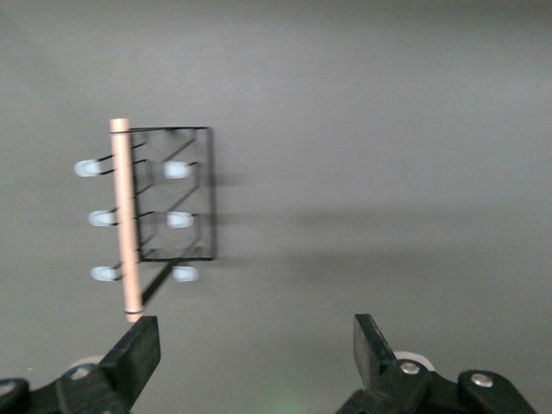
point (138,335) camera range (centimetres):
13.1
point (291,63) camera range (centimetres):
50.7
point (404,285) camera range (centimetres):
59.3
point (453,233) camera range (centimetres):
57.0
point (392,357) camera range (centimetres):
11.5
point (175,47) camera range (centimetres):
50.3
